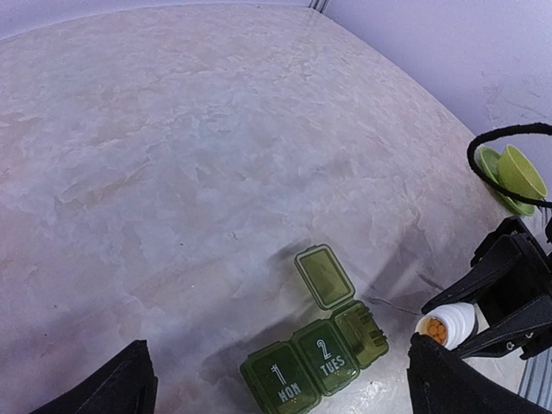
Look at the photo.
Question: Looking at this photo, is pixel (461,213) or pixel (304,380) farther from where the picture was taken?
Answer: pixel (461,213)

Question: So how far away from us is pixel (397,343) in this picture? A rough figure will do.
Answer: 20 centimetres

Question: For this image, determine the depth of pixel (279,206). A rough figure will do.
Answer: 23 centimetres

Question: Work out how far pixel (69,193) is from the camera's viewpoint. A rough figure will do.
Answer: 18 centimetres

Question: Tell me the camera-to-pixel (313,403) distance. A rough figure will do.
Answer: 13 centimetres

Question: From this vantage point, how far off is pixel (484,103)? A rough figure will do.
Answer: 53 centimetres

